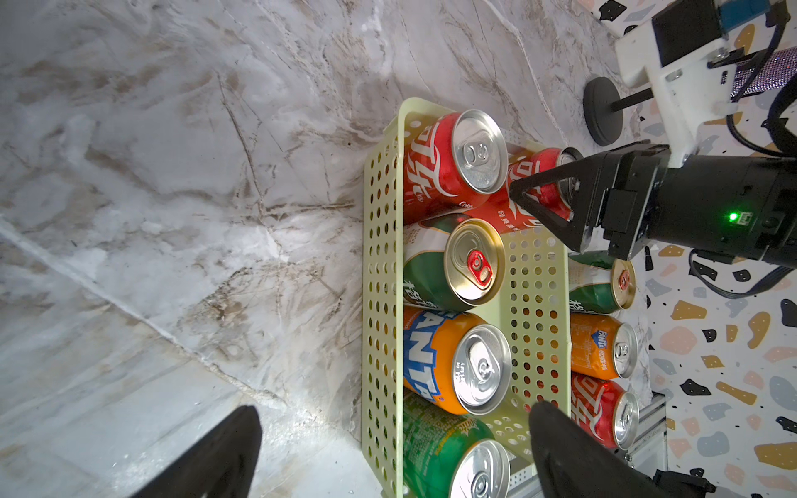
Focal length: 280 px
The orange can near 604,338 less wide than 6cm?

No

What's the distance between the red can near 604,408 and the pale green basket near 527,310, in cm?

11.2cm

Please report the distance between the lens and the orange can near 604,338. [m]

0.282m

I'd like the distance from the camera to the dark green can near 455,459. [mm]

175mm

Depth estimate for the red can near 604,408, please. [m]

0.282m

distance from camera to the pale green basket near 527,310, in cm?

32.9cm

